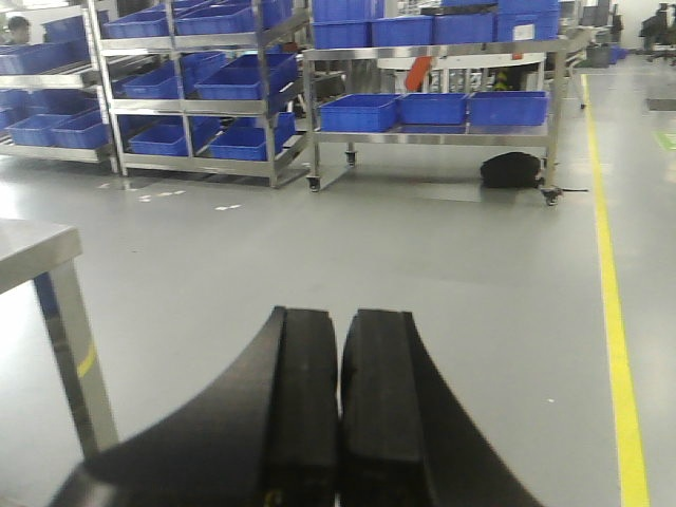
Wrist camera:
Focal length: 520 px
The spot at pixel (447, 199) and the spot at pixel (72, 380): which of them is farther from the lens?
The spot at pixel (447, 199).

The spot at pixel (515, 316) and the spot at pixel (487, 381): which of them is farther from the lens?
The spot at pixel (515, 316).

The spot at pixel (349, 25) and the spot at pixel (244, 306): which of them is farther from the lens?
The spot at pixel (349, 25).

